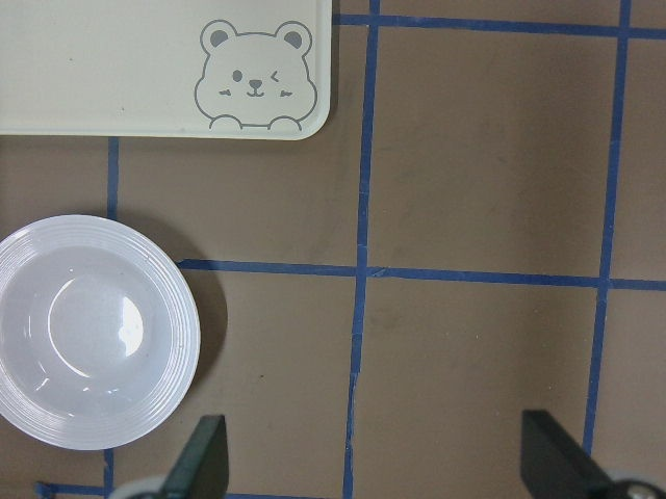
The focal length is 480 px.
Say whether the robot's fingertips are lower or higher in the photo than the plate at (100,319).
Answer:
The robot's fingertips are lower in the photo.
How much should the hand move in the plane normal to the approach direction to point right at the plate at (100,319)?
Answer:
It's 24.6 cm left and 4.1 cm down.
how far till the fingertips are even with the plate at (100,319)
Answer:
Looks like 31.5 cm.
